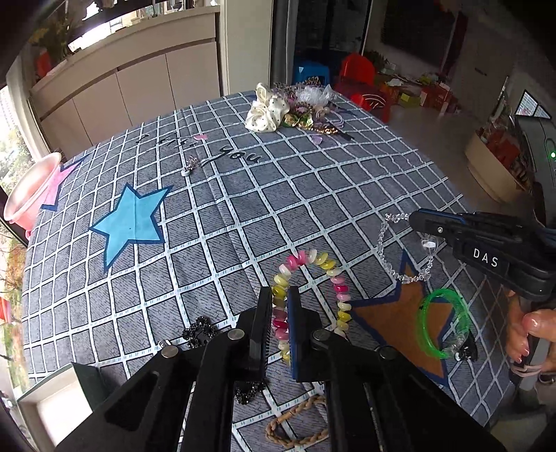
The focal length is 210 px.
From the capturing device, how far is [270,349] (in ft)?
0.509

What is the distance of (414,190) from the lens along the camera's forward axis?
273mm

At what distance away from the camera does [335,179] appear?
26.5 cm

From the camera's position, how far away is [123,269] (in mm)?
179

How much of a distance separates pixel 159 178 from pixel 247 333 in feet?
0.843

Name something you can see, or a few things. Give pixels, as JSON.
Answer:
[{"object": "braided brown bracelet", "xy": [295, 428]}, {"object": "green bangle", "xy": [441, 323]}, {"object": "pink bowl", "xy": [28, 195]}, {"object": "crystal chain", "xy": [382, 243]}]

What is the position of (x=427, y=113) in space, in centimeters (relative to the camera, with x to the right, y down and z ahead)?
(198.7, -168.7, 202.8)

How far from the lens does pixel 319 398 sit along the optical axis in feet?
0.437

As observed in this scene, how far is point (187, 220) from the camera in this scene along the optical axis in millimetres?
216

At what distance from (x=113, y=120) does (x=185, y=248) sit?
124.3 cm

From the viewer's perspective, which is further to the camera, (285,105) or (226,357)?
(285,105)

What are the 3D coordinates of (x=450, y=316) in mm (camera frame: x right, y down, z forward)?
(189, 87, 171)

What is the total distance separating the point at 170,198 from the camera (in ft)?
0.767

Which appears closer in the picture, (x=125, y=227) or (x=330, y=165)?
(x=125, y=227)

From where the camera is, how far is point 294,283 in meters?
0.188

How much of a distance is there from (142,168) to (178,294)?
0.214 m

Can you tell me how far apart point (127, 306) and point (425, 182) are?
441 mm

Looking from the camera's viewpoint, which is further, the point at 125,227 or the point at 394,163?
the point at 394,163
